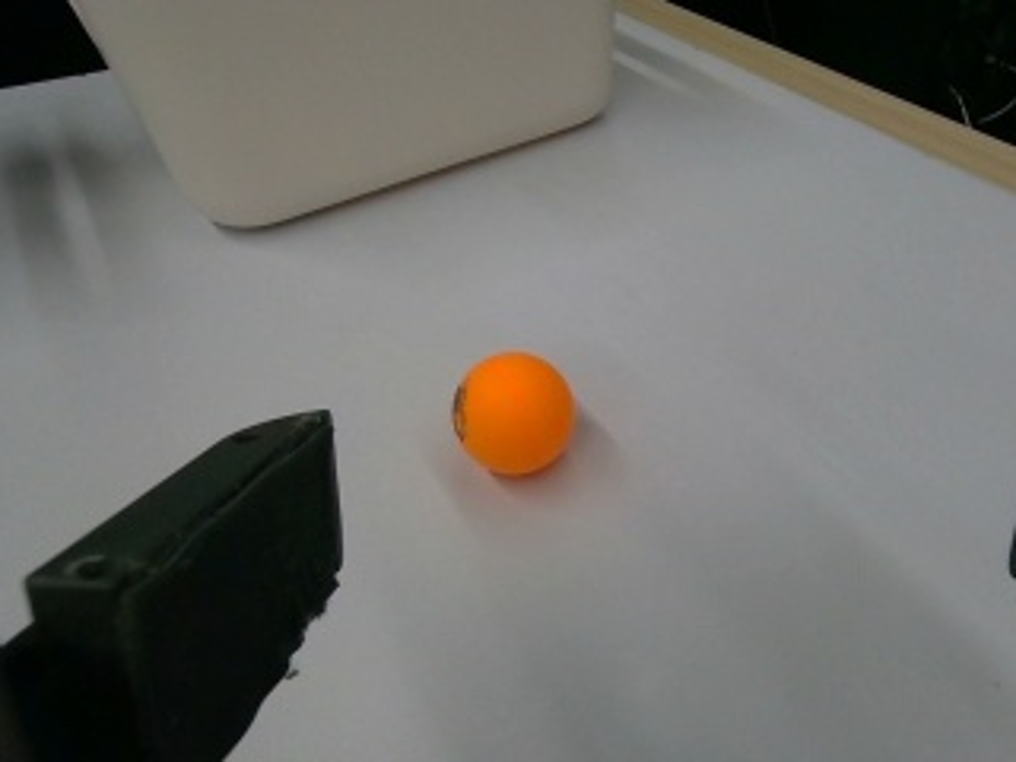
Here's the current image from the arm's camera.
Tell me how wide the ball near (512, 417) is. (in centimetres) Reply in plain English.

The ball near (512, 417) has a width of 4.1 centimetres.

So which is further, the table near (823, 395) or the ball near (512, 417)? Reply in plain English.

Given the table near (823, 395) and the ball near (512, 417), the farther one from the lens is the table.

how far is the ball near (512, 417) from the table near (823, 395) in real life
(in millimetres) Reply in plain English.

The 3D distance between the table near (823, 395) and the ball near (512, 417) comes to 120 millimetres.

